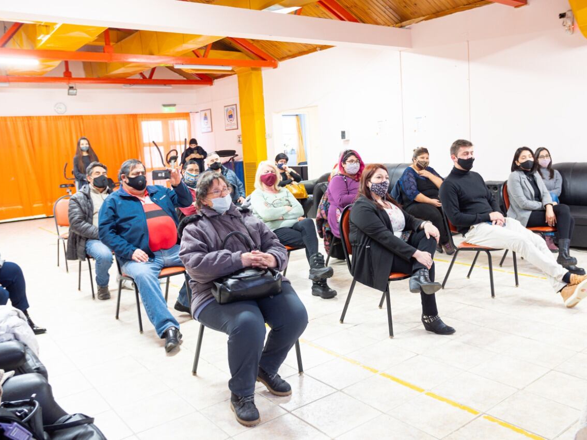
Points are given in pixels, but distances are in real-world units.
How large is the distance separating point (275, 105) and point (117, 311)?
761 centimetres

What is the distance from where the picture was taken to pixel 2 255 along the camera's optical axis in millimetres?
7496

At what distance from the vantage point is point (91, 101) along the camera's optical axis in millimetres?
12687

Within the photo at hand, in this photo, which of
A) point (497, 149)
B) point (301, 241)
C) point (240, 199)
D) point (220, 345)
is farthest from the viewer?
point (497, 149)

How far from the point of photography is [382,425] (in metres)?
2.47

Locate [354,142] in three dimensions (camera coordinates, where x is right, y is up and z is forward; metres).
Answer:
(1.06, 1.35, 9.31)

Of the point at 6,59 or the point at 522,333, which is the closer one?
the point at 522,333

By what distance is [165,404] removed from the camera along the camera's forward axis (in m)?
2.83

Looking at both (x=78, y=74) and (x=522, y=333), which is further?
(x=78, y=74)

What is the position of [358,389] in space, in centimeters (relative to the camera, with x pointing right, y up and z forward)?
(35, -91, 285)

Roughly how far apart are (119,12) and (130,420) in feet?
13.2

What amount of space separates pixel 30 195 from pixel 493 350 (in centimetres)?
1151

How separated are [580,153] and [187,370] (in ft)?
17.4

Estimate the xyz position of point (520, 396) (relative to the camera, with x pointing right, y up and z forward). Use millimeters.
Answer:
(1129, -879, 2640)

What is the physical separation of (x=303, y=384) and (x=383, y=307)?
1377 millimetres

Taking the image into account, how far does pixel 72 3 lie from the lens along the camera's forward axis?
194 inches

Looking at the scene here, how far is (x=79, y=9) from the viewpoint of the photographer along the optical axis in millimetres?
4958

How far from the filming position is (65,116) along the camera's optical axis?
40.6 ft

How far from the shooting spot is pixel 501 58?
22.6 feet

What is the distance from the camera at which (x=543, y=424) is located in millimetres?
2363

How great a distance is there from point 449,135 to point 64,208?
17.0 feet

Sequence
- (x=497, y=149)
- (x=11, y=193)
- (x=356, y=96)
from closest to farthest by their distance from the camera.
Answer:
(x=497, y=149) < (x=356, y=96) < (x=11, y=193)

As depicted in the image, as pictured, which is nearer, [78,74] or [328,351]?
[328,351]
